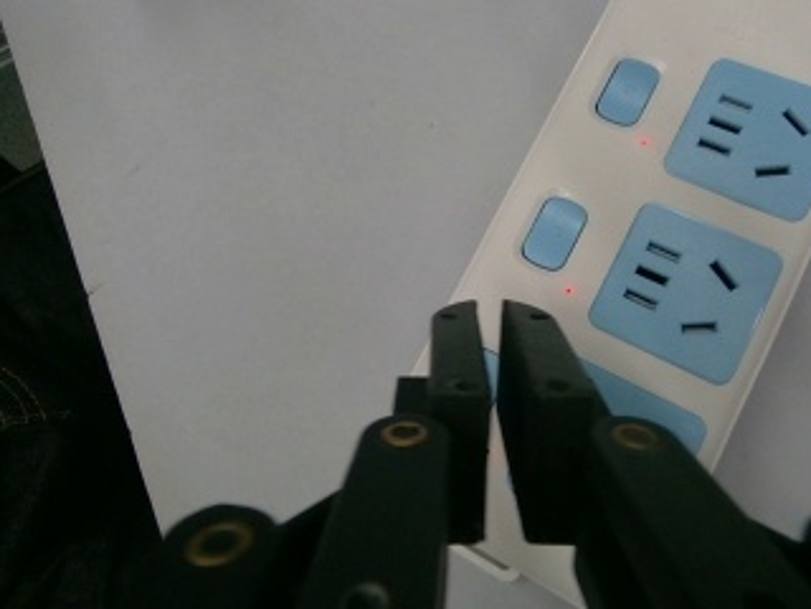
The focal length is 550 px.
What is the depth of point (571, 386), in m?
0.073
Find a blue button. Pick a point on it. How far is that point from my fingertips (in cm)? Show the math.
Where the fingertips would meet: at (476, 336), depth ≈ 11.2 cm
Blue button: at (632, 82), depth ≈ 14.0 cm
Forward = object depth - fingertip depth = 14.0 - 11.2 = 2.8 cm
Right of the fingertips ≈ 4.2 cm
Down from the fingertips ≈ -6.3 cm
Straight-line distance = √(forward² + right² + down²) = √(2.8² + 4.2² + (-6.3)²) = 8.1 cm
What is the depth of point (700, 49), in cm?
13.9
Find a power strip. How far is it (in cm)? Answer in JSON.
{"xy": [655, 232], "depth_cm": 13.1}
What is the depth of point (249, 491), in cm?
16.6
